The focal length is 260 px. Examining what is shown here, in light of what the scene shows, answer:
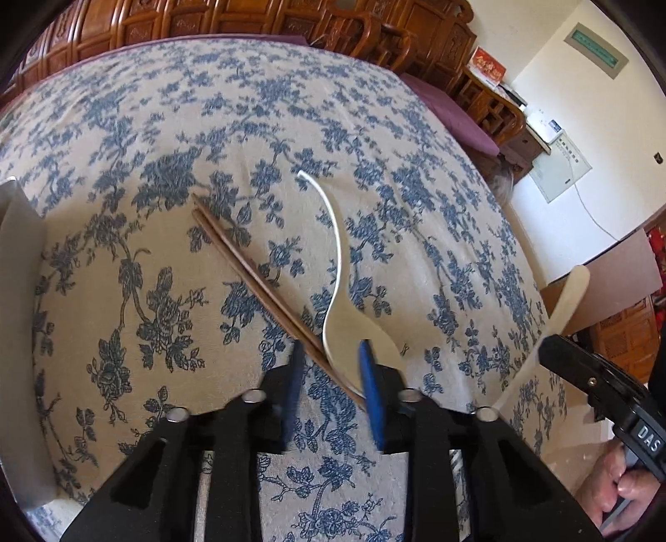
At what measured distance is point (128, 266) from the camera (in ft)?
0.388

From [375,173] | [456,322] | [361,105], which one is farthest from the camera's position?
[361,105]

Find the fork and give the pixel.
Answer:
(561,317)

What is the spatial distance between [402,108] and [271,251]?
1.213 ft

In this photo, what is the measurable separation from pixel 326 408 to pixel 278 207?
0.444 feet

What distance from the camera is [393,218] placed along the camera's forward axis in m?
0.210

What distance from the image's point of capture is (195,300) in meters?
0.128

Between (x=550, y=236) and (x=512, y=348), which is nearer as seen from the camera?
(x=512, y=348)

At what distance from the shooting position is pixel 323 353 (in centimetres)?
14.1

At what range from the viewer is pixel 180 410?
0.222 ft

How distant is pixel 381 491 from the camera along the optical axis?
11.7cm

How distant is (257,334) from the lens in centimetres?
13.4

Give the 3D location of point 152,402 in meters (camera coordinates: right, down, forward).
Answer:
(-0.093, 0.061, 0.097)

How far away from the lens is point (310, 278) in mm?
159

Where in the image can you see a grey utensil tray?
[21,334]

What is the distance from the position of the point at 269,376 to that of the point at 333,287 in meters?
0.082

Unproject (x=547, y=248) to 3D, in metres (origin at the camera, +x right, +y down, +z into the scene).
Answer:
(1.339, -0.218, 1.167)

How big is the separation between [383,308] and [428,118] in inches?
15.97

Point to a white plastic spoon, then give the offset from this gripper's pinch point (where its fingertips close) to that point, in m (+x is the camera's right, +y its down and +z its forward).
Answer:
[339,292], offset (0.004, -0.029, 0.025)

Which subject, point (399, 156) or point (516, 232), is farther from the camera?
point (516, 232)
